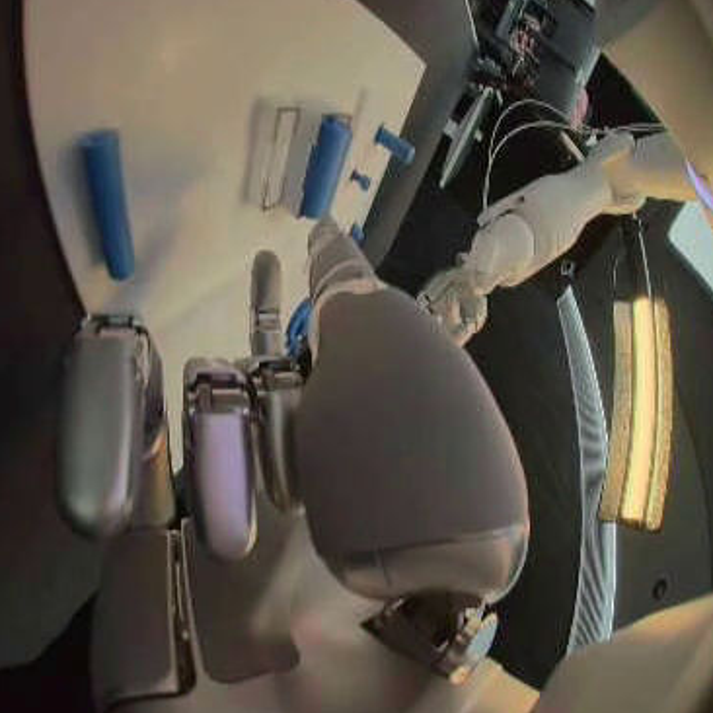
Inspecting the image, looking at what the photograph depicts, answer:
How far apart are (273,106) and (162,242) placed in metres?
0.09

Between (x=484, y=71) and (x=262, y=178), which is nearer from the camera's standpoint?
(x=262, y=178)

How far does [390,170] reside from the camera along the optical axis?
0.38m

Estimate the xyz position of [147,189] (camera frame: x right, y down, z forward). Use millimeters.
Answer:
(-93, -60, 83)

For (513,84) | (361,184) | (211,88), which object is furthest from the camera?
(513,84)

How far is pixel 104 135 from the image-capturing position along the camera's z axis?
4.7cm

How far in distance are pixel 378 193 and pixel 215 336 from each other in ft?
1.06

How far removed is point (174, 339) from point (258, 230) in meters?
0.09

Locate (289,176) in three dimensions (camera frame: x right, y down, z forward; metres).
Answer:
(-0.043, -0.096, 0.153)

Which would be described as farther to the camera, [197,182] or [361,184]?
[361,184]

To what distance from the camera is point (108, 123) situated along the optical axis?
51mm

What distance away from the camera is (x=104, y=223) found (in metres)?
0.06

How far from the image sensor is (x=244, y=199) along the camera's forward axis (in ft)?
0.48

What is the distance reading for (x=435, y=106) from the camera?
401 mm

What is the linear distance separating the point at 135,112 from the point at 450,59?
0.51 metres

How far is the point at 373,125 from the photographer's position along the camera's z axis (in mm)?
234

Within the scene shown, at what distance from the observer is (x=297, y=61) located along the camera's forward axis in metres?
0.11

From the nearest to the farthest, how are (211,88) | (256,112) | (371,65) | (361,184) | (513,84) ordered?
(211,88) < (256,112) < (371,65) < (361,184) < (513,84)

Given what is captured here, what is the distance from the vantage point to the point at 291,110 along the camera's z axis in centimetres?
11.8

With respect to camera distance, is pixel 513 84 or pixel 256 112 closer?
pixel 256 112

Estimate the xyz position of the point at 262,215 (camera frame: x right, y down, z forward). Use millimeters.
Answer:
(-68, -84, 172)

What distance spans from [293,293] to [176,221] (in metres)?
0.20

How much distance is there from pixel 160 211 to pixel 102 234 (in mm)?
38
